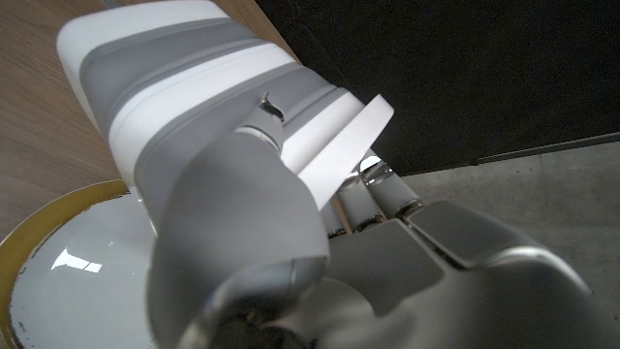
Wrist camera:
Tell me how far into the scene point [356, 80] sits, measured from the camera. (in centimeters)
64.6 centimetres

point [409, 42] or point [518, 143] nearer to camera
point [409, 42]

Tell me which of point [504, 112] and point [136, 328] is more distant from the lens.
point [504, 112]

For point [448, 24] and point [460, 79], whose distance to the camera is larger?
point [460, 79]

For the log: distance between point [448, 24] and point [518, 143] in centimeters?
51.1 centimetres

